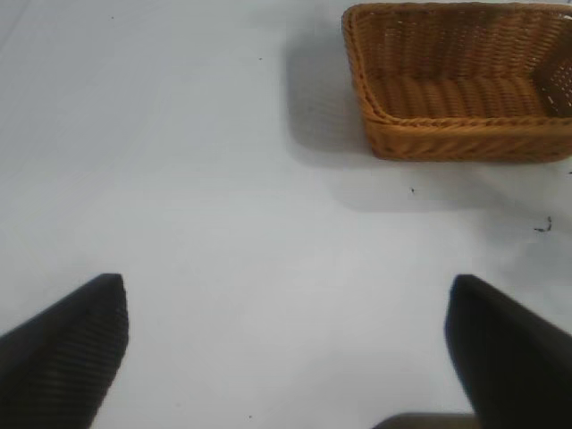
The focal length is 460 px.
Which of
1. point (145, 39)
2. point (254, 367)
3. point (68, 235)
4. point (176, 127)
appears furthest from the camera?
point (145, 39)

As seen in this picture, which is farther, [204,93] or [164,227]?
[204,93]

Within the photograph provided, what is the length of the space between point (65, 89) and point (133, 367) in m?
0.294

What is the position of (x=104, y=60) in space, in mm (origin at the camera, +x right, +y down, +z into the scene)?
(-199, -151, 494)

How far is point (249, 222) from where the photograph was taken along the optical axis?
15.33 inches

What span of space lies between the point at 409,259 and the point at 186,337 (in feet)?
0.610

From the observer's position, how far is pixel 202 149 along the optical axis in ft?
1.419

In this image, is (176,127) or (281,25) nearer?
(176,127)

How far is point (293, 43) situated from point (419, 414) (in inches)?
15.94

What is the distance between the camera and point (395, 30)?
474mm

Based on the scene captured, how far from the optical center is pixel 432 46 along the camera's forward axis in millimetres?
489

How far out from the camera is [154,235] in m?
0.376

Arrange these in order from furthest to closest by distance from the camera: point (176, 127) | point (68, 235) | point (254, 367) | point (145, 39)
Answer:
1. point (145, 39)
2. point (176, 127)
3. point (68, 235)
4. point (254, 367)

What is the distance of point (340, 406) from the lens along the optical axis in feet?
1.015

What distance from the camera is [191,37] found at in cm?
52.6

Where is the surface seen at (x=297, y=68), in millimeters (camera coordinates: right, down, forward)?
(6, -149, 512)

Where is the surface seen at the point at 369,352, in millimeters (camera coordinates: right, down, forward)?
(56, 108, 333)

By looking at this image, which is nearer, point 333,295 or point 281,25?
point 333,295

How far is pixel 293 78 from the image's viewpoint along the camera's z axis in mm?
503

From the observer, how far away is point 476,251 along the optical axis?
0.390 meters

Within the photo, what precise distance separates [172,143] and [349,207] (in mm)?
175

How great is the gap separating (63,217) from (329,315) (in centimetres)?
22.9

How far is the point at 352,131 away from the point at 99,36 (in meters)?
0.302
